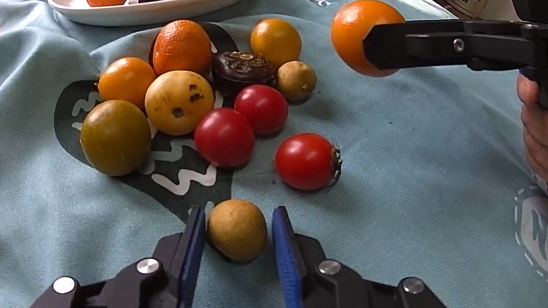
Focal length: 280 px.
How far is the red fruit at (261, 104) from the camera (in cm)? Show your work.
True size ≈ 3.0 cm
Edges: (247, 87), (281, 129)
Apparent size = √((281 - 247)² + (129 - 87)²) = 54 px
Distance = focal length · true size / apparent size = 280 · 3.0 / 54 = 15.6 cm
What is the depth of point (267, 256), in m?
0.12
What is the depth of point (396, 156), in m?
0.16
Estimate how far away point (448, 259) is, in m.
0.11
